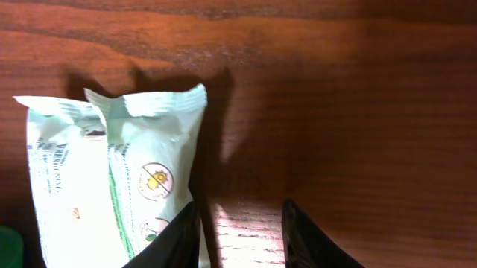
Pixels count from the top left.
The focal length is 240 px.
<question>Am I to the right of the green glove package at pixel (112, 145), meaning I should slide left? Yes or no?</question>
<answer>Yes.</answer>
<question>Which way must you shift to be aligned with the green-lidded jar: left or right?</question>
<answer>left</answer>
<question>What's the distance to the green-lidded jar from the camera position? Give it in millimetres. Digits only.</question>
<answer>117</answer>
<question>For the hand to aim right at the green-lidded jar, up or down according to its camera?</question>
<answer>down</answer>
